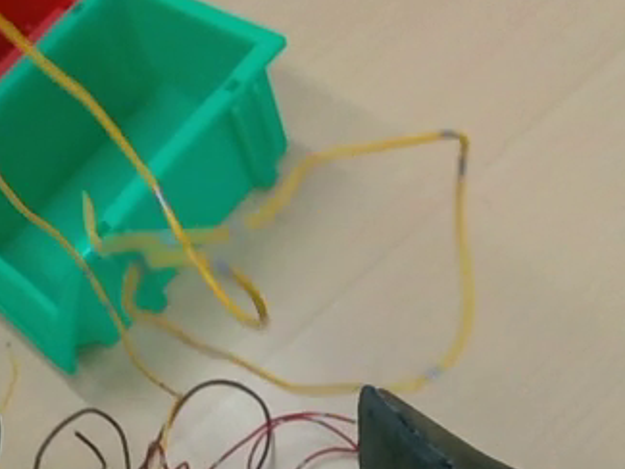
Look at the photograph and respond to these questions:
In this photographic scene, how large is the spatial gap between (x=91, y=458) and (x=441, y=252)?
193 millimetres

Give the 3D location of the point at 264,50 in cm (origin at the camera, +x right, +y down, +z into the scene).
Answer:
(-2.3, -8.4, 36.0)

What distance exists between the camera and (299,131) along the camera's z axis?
43.1 centimetres

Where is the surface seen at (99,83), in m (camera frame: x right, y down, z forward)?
(-0.118, -0.083, 0.417)

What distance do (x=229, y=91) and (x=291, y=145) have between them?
81mm

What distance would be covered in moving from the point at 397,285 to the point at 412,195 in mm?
52

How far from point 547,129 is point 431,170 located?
59 millimetres

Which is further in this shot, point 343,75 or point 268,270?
point 343,75

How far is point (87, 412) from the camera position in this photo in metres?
0.355

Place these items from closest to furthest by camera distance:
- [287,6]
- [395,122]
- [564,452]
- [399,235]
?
[564,452], [399,235], [395,122], [287,6]

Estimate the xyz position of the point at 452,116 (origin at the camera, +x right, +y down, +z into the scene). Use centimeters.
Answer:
(7.2, -6.1, 41.9)

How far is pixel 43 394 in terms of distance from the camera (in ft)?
1.191

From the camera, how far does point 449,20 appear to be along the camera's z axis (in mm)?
458

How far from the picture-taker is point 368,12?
1.551 feet

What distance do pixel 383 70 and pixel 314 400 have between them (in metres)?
0.199

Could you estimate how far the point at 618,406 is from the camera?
323 mm

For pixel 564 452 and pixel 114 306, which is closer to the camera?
pixel 564 452

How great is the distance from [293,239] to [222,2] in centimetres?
19.2

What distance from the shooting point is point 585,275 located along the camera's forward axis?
357 mm

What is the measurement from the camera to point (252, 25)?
0.373 meters

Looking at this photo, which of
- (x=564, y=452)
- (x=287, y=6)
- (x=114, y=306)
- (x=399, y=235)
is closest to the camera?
(x=564, y=452)

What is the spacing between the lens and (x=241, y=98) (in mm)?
349

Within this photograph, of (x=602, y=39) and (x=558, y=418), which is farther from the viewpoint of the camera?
(x=602, y=39)
